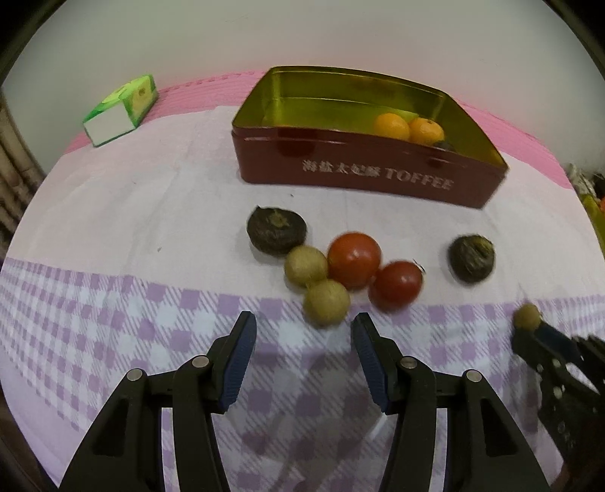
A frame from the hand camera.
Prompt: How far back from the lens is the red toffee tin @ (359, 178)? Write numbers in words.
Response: Sixteen centimetres.

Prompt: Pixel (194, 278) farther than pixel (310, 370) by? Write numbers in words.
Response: Two centimetres.

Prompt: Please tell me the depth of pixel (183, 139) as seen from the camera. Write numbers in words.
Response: Twenty-one centimetres.

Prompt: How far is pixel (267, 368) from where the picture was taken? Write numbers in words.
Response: Eleven centimetres.

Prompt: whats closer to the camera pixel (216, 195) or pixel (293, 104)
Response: Pixel (216, 195).

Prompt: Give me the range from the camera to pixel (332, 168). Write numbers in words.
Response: Sixteen centimetres.

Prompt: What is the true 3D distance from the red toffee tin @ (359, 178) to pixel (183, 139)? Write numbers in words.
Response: Twenty centimetres.

